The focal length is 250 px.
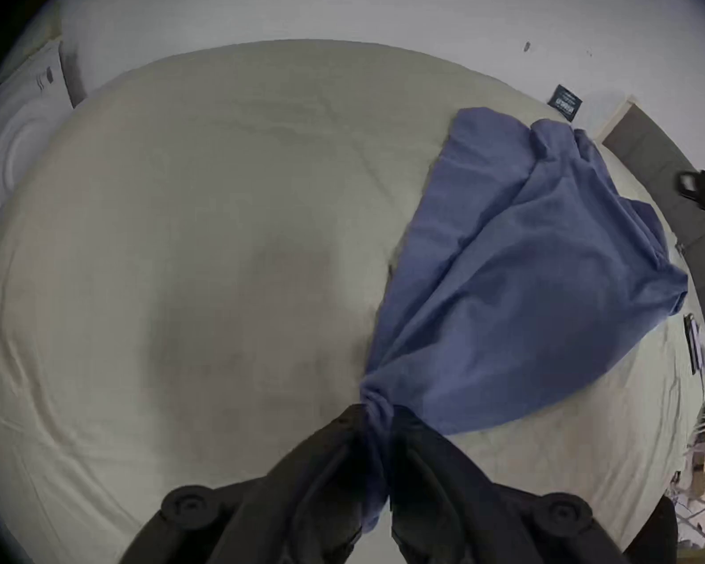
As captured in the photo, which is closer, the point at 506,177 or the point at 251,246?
the point at 251,246

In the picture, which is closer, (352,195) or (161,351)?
(161,351)

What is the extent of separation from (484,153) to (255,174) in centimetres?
21.6

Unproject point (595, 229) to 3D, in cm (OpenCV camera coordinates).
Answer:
(28.7, -7.3, 20.1)

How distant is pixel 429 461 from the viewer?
6.1cm

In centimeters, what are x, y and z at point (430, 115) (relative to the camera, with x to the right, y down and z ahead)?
(8.8, -20.6, 25.5)

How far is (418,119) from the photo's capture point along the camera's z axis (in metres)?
0.241

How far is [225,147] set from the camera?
0.179 meters

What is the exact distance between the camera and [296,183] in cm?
16.4

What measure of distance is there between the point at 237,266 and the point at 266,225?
1.20 inches

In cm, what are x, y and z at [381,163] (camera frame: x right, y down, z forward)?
(2.1, -9.4, 18.6)

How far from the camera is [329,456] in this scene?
67 mm

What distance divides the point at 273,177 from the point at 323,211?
0.159 feet

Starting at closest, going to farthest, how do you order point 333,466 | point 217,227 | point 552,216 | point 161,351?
point 333,466, point 161,351, point 217,227, point 552,216

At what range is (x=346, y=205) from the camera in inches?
6.35

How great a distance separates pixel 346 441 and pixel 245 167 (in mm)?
186

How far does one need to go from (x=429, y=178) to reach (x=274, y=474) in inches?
8.38

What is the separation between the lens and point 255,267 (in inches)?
5.39

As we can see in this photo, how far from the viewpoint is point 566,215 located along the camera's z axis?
19.7 centimetres

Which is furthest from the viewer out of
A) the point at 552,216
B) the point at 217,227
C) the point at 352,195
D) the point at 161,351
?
the point at 552,216

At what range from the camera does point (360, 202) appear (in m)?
0.165

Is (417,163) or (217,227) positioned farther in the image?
(417,163)

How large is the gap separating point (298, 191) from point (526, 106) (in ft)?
2.316
